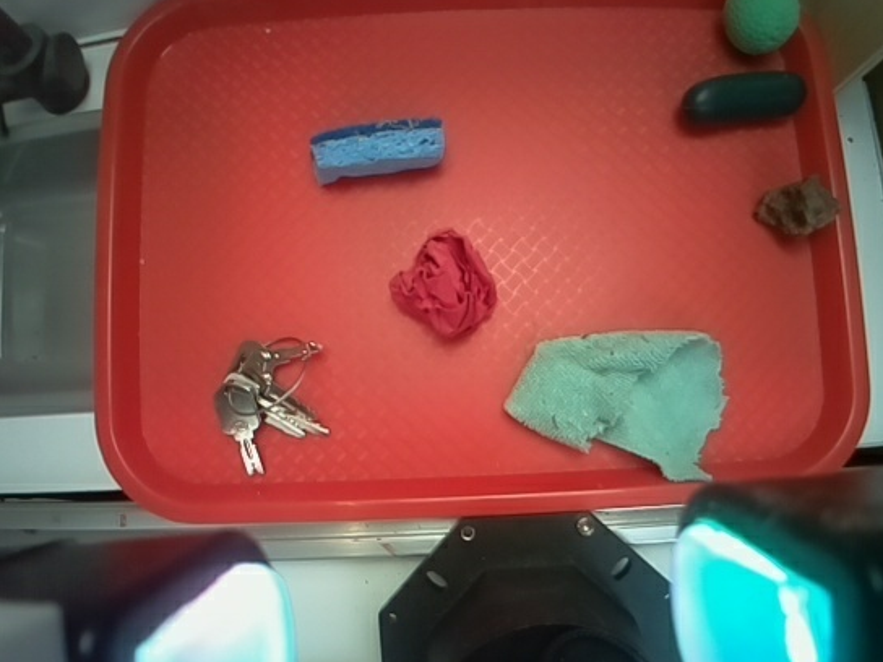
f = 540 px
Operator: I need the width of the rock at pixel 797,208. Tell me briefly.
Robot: The rock at pixel 797,208 is approximately 4.1 centimeters in width.
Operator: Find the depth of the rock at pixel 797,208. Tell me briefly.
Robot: The rock at pixel 797,208 is at a depth of 28.5 centimeters.
